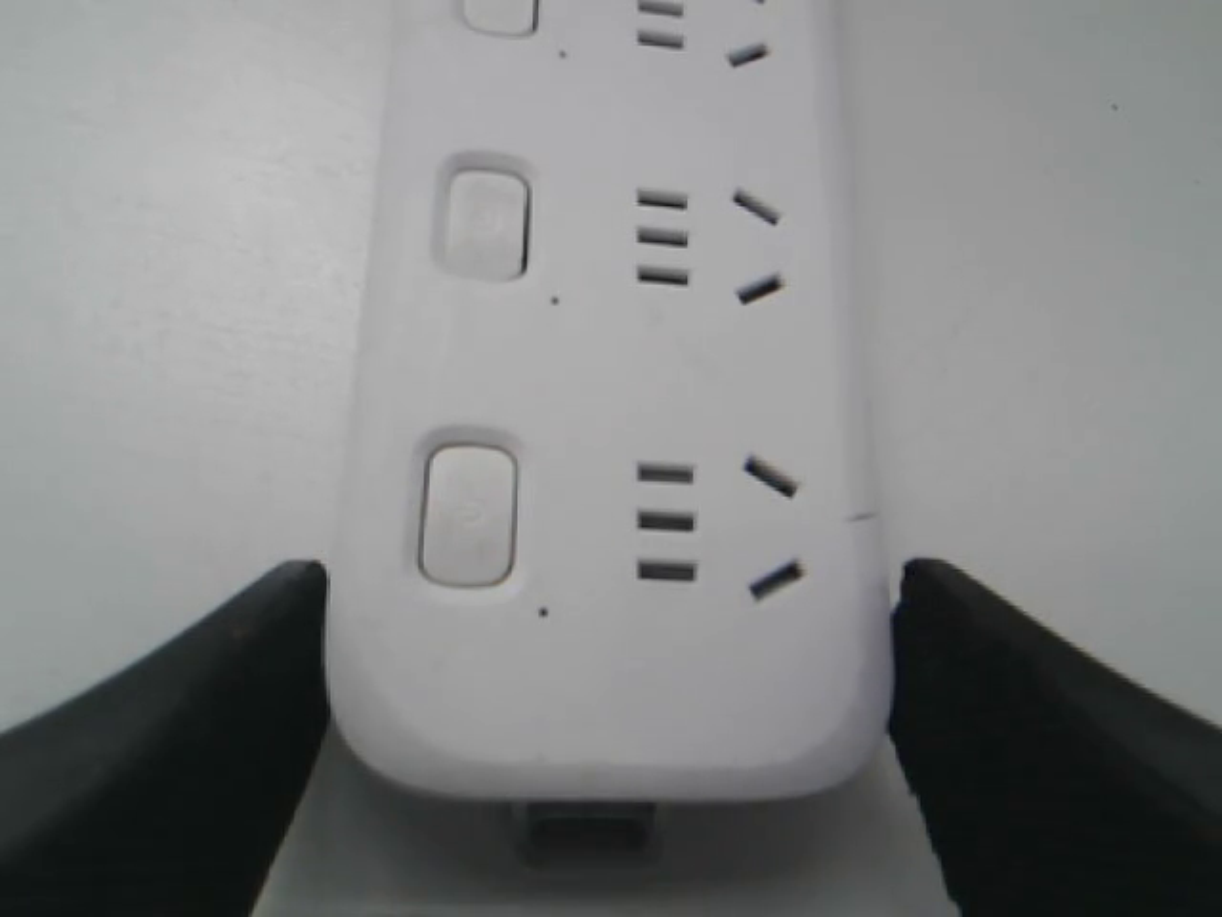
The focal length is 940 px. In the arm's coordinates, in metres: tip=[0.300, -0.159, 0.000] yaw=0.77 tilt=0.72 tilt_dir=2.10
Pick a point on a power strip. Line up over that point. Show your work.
Power strip: at (611, 383)
Where the gripper would land: (620, 666)
Offset right in the image ≈ -0.003 m
Offset up in the image ≈ 0.036 m
Image right, in the arm's axes = (cos(yaw), sin(yaw)) = (cos(0.77), sin(0.77)) = (0.718, 0.696)
Image up, in the arm's axes = (-sin(yaw), cos(yaw)) = (-0.696, 0.718)
Move = offset right * image right + offset up * image up = -0.003 * (0.718, 0.696) + 0.036 * (-0.696, 0.718) = (-0.027, 0.024) m
New position = tip + move = (0.300, -0.159) + (-0.027, 0.024) = (0.273, -0.135) m
Distance to move = sqrt((-0.027)^2 + 0.024^2) = 0.036 m
Already lined up (within 0.02 m)? 0.036 >= 0.02, so no
